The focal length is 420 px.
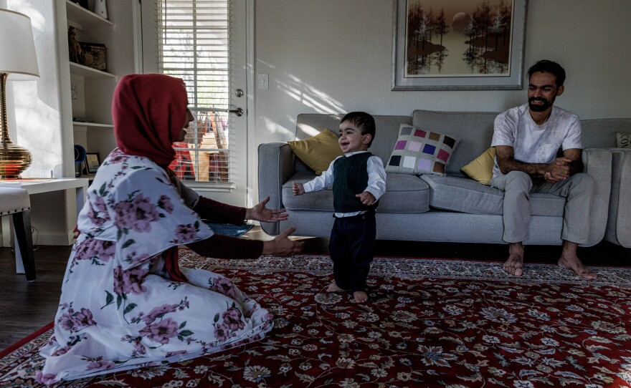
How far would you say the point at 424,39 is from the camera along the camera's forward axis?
10.8ft

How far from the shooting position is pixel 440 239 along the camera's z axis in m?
2.46

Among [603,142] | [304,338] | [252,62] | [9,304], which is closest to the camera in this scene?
[304,338]

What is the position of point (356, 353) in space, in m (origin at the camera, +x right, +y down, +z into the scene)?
(0.13, 0.51, 1.32)

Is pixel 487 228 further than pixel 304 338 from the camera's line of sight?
Yes

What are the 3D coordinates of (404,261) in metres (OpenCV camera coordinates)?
(0.50, 0.38, 2.35)

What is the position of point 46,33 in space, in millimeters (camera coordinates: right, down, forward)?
(-1668, -1000, 2588)

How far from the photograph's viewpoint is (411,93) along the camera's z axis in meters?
3.35

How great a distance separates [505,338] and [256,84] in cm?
275

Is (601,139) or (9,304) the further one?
(601,139)

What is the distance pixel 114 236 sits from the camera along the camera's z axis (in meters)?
1.19

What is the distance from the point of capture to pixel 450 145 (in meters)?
2.88

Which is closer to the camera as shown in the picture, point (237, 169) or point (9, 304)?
point (9, 304)

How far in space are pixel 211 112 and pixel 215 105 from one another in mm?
73

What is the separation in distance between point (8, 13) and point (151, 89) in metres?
1.72

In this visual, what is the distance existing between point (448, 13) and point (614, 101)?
1.43 m

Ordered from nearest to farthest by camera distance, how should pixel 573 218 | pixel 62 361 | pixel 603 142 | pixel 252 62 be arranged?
pixel 62 361, pixel 573 218, pixel 603 142, pixel 252 62

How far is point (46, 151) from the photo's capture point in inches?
105

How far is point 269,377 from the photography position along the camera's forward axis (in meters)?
1.18

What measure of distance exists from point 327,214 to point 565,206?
1.33m

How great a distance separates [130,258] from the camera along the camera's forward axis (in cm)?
114

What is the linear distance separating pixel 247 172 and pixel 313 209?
1325 mm

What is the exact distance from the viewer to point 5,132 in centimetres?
237
